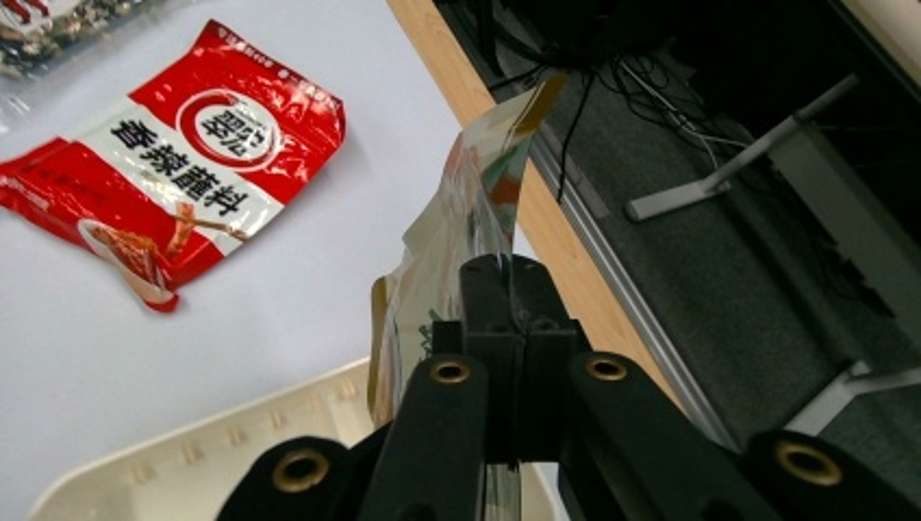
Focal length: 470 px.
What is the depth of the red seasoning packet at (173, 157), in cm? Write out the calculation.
Real span ≈ 20.4 cm
Edges: (79, 244), (277, 64)
Span in pixels = √((277 − 79)² + (244 − 64)²) = 268 px
Distance from the camera = focal length × real span / span in pixels = 470 × 20.4 / 268 = 35.8 cm
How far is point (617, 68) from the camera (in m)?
1.819
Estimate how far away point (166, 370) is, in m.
0.304
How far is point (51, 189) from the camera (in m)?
0.303
